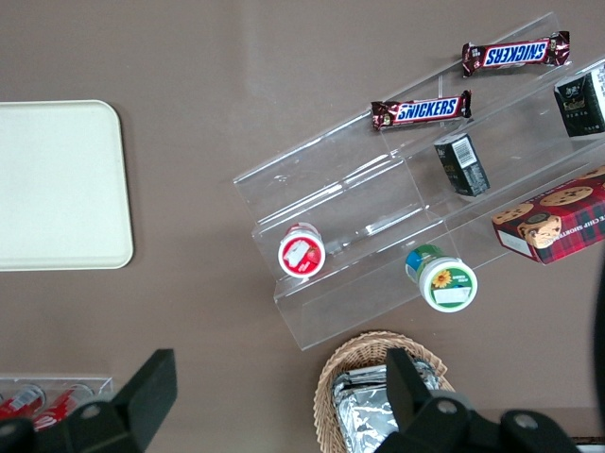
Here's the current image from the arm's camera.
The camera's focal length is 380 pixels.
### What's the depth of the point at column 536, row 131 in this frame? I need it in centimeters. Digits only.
54.8

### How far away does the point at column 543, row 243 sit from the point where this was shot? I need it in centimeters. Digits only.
34.4

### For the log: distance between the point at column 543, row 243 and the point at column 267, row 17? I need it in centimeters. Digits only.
44.9

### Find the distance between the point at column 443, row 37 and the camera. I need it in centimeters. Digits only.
53.2

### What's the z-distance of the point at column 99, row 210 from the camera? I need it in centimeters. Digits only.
57.9

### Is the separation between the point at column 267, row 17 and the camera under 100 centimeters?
yep

